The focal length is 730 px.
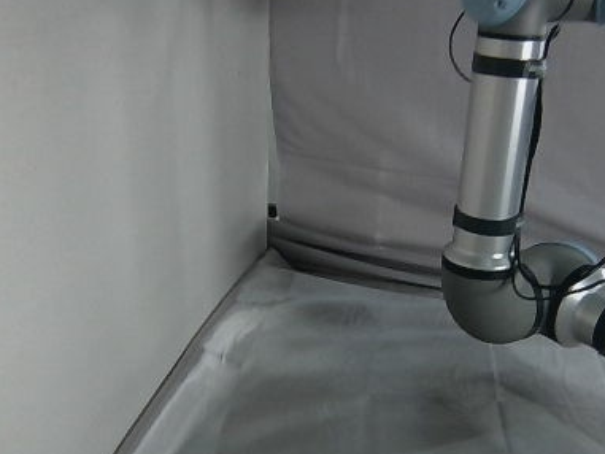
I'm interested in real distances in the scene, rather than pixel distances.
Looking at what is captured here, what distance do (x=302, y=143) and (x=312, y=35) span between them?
0.647 ft

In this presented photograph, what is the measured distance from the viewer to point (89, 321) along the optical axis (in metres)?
0.730

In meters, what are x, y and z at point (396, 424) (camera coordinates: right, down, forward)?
(0.127, 0.268, 0.970)

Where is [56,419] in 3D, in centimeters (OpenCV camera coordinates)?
(-22.7, 17.8, 67.8)

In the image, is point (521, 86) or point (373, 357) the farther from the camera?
point (373, 357)

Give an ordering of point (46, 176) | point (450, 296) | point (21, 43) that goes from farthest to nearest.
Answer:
1. point (450, 296)
2. point (46, 176)
3. point (21, 43)

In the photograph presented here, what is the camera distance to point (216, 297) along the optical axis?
115.6 cm

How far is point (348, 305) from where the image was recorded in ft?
4.185

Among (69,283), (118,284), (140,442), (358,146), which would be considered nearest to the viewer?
(69,283)

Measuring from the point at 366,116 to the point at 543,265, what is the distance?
1.747ft

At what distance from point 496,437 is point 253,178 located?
627mm

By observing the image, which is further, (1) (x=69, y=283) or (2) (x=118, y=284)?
(2) (x=118, y=284)

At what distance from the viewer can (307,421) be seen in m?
0.964

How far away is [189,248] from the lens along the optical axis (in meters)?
1.009

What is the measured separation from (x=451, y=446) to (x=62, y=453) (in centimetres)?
48.9

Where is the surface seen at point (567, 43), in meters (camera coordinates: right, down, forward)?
(0.449, -0.310, 1.245)

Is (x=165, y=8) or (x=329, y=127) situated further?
(x=329, y=127)

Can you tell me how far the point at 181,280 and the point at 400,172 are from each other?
549 millimetres

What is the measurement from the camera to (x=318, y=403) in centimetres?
100.2

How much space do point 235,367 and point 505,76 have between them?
546 mm

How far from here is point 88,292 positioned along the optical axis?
726 mm

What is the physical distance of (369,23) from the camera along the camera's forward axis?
1313 millimetres

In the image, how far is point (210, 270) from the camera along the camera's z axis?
110.8 centimetres
